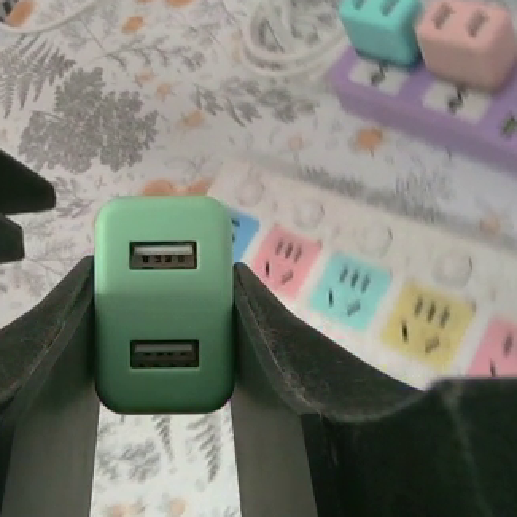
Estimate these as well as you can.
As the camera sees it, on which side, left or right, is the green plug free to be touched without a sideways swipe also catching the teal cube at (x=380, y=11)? left
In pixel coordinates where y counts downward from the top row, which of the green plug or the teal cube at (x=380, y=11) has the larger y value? the green plug
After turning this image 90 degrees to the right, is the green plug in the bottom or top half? top
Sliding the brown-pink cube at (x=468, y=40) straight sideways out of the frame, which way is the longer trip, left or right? left
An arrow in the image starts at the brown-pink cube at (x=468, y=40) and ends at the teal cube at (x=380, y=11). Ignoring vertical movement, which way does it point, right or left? left
